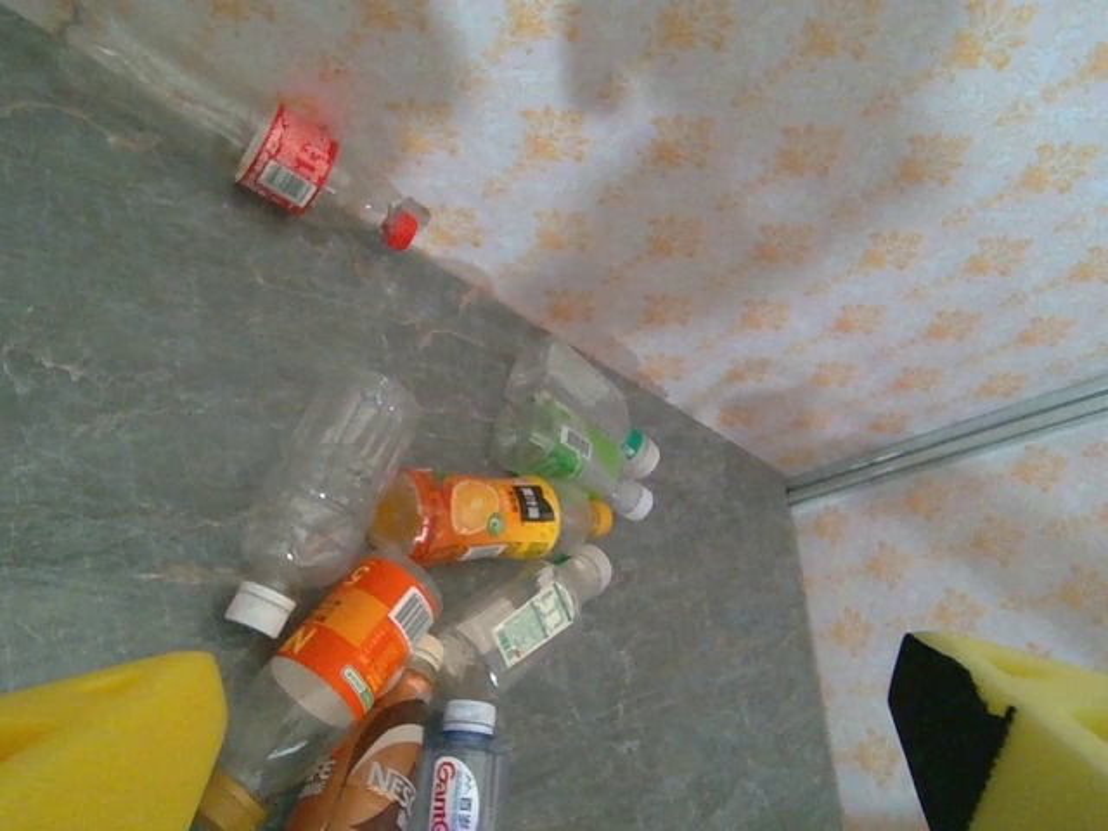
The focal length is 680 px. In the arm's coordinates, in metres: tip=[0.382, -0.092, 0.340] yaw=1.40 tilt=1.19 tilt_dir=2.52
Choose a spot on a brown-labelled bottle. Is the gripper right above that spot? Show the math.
Brown-labelled bottle: pixel (367, 779)
Going straight down, the gripper lands at: (11, 774)
Error right in the image: about 0.140 m
Error up in the image: about 0.000 m
Image right, in the arm's axes = (cos(yaw), sin(yaw)) = (cos(1.40), sin(1.40)) = (0.170, 0.985)
Image up, in the arm's axes = (-sin(yaw), cos(yaw)) = (-0.985, 0.170)
Move = error right * image right + error up * image up = 0.140 * (0.170, 0.985) + 0.000 * (-0.985, 0.170) = (0.024, 0.138) m
Target = tip + move = (0.382, -0.092) + (0.024, 0.138) = (0.406, 0.046) m
Length of the move = sqrt(0.024^2 + 0.138^2) = 0.140 m
Lined up (within 0.02 m)? 0.140 >= 0.02, so no
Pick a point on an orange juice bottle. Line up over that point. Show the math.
Orange juice bottle: pixel (482, 516)
Going straight down, the gripper lands at: (11, 774)
Error right in the image: about 0.199 m
Error up in the image: about 0.157 m
Image right, in the arm's axes = (cos(yaw), sin(yaw)) = (cos(1.40), sin(1.40)) = (0.170, 0.985)
Image up, in the arm's axes = (-sin(yaw), cos(yaw)) = (-0.985, 0.170)
Move = error right * image right + error up * image up = 0.199 * (0.170, 0.985) + 0.157 * (-0.985, 0.170) = (-0.121, 0.223) m
Target = tip + move = (0.382, -0.092) + (-0.121, 0.223) = (0.261, 0.131) m
Length of the move = sqrt((-0.121)^2 + 0.223^2) = 0.254 m
Lined up already (within 0.02 m)? 0.254 >= 0.02, so no
